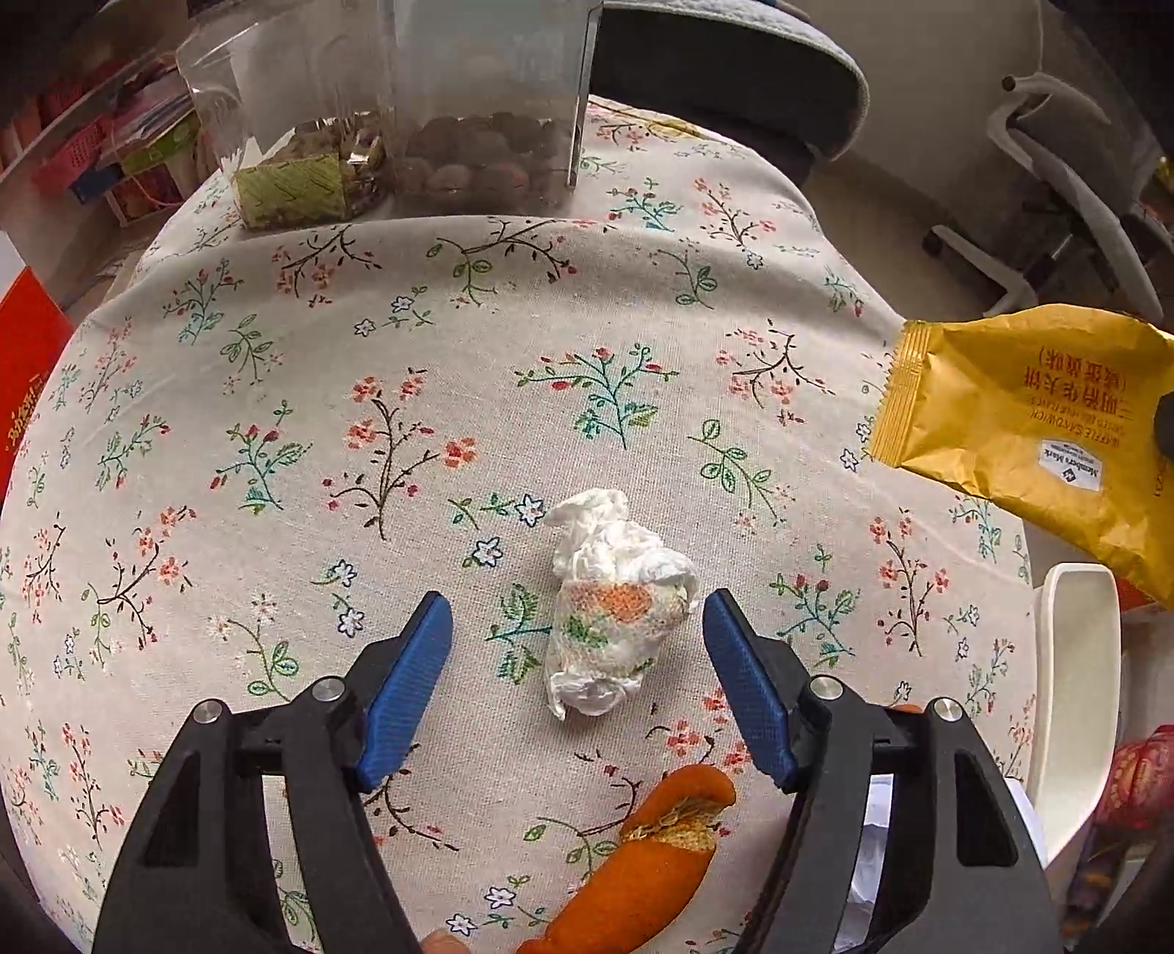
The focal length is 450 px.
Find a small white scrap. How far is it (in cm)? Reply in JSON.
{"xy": [625, 591], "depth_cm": 10.4}
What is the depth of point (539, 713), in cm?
11.5
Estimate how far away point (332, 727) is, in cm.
6.3
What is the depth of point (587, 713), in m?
0.107
